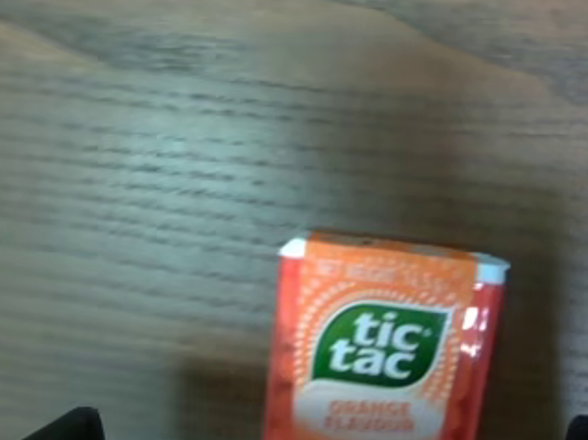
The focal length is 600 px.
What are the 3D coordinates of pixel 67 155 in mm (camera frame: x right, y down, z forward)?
(-44, -12, 118)

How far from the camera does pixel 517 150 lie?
0.110m

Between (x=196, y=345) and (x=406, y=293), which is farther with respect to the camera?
(x=196, y=345)

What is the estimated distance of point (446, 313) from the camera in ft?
0.317

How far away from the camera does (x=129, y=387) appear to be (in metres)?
0.120

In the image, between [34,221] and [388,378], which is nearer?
[388,378]

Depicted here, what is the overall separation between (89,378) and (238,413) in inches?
1.21

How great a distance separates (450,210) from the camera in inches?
4.40

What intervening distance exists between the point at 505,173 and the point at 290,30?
48 millimetres

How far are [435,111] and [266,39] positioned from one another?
34 millimetres

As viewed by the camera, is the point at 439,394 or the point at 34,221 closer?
the point at 439,394

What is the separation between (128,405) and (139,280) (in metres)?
0.025

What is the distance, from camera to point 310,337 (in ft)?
0.326

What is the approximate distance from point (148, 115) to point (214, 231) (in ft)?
0.084

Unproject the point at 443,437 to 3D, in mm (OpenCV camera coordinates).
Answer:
(25, 37, 99)

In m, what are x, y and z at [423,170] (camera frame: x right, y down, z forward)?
(0.024, -0.009, 0.112)

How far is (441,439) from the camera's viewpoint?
0.323 feet

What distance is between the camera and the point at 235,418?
0.387 ft

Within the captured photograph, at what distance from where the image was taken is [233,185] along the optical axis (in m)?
0.115

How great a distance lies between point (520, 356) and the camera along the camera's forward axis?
0.369 ft

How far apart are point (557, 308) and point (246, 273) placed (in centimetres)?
6.0
